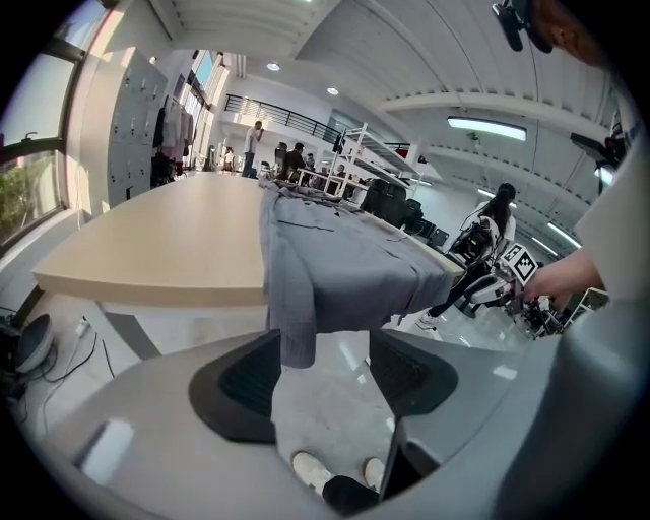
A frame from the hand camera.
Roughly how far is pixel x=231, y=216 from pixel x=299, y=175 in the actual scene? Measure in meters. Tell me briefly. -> Looks like 3.92 m.
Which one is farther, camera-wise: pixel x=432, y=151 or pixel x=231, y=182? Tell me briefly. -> pixel x=432, y=151
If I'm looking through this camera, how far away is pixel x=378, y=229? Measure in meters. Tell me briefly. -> Looks like 0.47 m.
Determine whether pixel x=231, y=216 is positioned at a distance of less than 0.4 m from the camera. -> Yes.
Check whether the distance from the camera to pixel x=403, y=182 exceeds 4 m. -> No.
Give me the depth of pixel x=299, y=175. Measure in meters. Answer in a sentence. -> It's roughly 3.55 m from the lens.
